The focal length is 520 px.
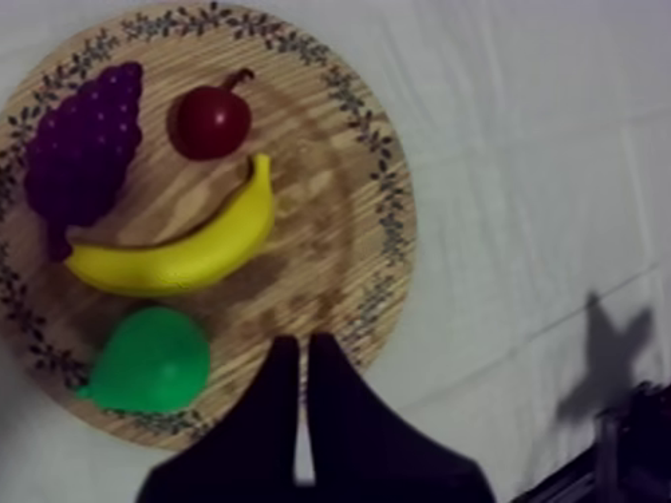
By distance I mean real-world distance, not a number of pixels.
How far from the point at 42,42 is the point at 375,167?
27.3 centimetres

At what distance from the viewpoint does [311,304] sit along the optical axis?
386mm

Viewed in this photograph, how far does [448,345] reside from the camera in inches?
16.84

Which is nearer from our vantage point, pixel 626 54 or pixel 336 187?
pixel 336 187

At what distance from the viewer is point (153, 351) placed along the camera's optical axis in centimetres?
29.0

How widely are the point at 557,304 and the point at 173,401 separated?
365mm

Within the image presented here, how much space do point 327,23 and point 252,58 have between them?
73mm

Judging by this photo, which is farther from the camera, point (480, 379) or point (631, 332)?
point (631, 332)

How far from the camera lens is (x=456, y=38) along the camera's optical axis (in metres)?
0.431

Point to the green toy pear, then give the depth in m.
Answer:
[156,363], 0.288 m

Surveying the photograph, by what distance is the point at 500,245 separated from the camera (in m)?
0.447

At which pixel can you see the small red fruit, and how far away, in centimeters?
(212, 125), 31.6 centimeters

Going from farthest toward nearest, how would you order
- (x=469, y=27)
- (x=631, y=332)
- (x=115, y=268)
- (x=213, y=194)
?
(x=631, y=332), (x=469, y=27), (x=213, y=194), (x=115, y=268)

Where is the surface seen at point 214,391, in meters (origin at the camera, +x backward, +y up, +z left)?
(-0.357, -0.101, 0.086)

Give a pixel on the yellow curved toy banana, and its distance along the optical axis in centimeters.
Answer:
(182, 254), 31.9 centimeters

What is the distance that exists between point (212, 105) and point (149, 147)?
0.065 m

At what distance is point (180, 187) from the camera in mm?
353

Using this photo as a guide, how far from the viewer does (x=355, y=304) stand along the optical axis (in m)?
0.391

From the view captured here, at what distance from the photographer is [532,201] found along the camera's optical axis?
1.515 ft

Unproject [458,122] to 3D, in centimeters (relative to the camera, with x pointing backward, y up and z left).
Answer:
(-43.2, 11.2, -10.8)
